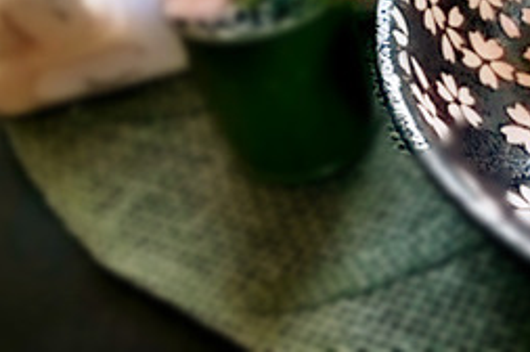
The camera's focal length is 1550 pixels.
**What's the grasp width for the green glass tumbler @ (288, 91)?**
Approx. 43 millimeters.

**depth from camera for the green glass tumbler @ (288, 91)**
Approx. 358 millimeters.

